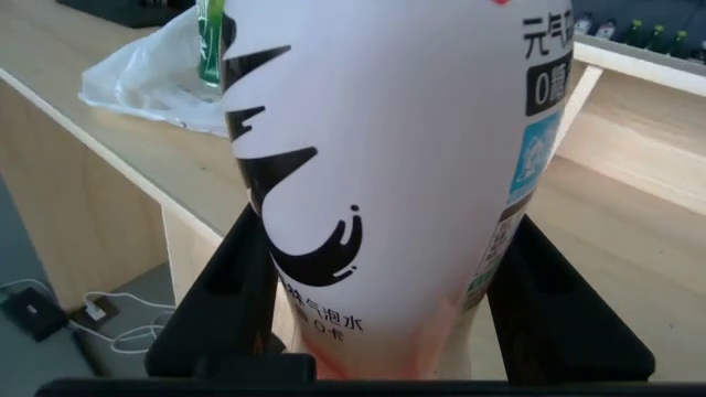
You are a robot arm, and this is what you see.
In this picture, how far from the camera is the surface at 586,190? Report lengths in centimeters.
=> 53.0 centimeters
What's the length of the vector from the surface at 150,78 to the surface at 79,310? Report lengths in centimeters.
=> 117.5 centimeters
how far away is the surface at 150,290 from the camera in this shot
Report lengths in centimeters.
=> 141.5 centimeters
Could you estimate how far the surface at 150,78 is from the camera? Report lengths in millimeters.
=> 525 millimeters
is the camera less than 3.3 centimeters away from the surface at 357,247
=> No
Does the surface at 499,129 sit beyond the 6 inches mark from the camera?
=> No
